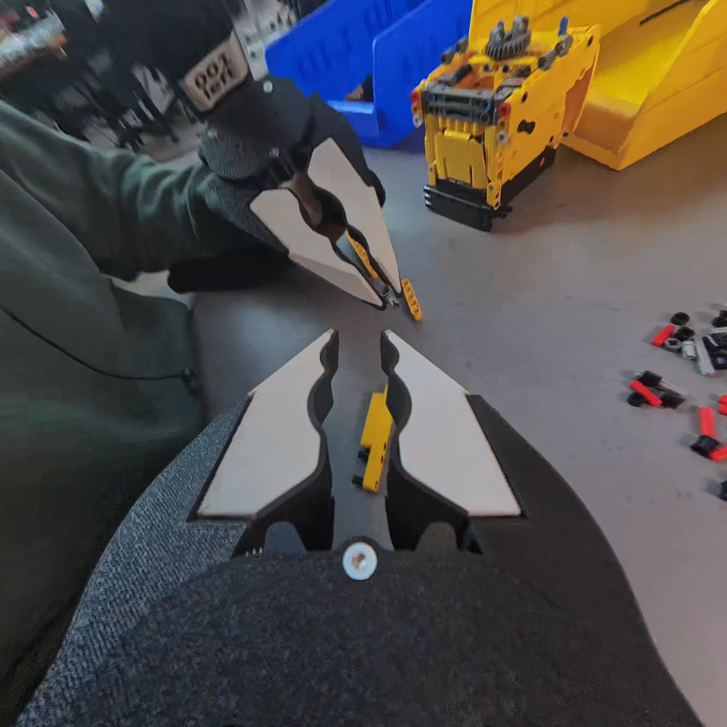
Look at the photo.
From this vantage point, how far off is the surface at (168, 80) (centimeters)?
roughly 15.8 cm
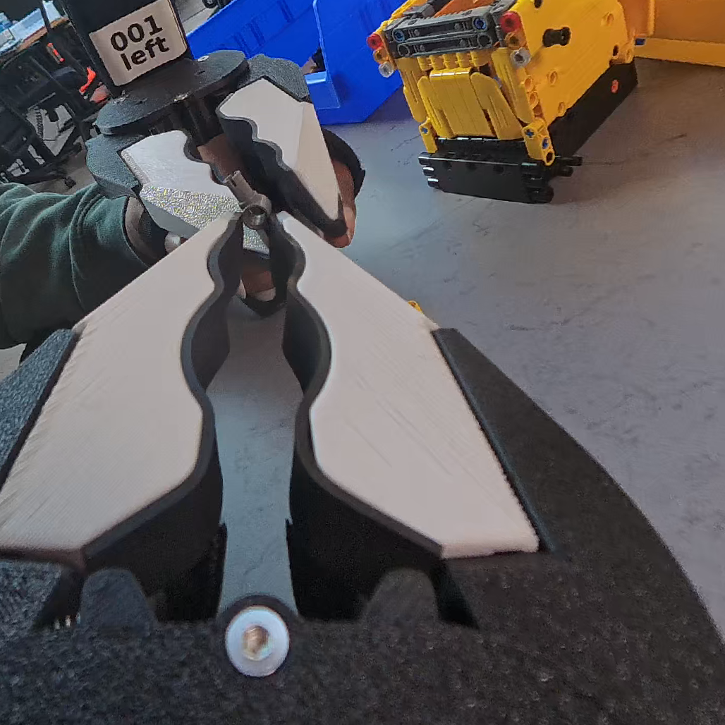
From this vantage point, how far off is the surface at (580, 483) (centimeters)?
roughly 8.0 cm
